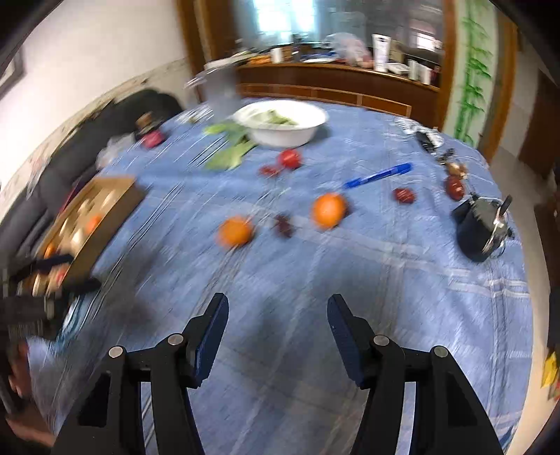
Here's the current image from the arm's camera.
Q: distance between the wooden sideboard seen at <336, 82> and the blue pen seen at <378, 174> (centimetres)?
67 cm
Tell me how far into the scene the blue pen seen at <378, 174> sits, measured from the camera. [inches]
11 in
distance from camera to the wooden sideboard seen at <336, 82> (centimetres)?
66 cm
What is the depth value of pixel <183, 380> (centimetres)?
6 cm
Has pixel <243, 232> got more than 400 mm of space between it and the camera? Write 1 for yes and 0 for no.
0
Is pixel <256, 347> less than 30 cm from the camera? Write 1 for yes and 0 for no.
1
